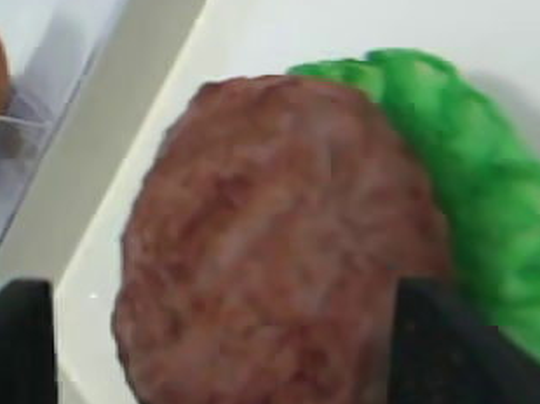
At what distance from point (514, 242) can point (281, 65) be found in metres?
0.096

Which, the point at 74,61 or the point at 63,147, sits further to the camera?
the point at 74,61

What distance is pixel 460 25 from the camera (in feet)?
0.685

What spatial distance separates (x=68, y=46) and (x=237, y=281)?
6.23 inches

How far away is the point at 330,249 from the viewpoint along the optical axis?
6.70 inches

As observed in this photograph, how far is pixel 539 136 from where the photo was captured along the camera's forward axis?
19.5 cm

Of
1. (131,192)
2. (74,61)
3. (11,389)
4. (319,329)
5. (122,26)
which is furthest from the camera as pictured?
(74,61)

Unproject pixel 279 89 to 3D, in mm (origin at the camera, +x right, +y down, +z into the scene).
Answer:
(2, -25, 185)

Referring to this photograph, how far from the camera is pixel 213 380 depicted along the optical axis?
182 mm

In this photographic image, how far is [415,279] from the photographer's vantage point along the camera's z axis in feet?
0.398

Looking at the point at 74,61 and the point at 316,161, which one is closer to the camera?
the point at 316,161

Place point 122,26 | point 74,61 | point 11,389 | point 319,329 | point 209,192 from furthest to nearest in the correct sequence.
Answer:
point 74,61
point 122,26
point 209,192
point 319,329
point 11,389

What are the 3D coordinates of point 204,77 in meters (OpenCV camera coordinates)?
(-0.020, -0.038, 0.260)

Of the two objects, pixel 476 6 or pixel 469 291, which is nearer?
pixel 469 291

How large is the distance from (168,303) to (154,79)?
98mm

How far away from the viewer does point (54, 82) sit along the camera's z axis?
306 mm

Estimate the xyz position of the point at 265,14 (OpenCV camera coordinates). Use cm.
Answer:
(-0.1, -5.5, 24.8)

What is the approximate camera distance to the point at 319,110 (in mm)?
178

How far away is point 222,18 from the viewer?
25.8cm

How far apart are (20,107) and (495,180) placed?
0.196 m

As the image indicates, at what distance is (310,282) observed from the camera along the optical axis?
171 mm

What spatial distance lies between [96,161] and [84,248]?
32 millimetres

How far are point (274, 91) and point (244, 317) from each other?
49 millimetres
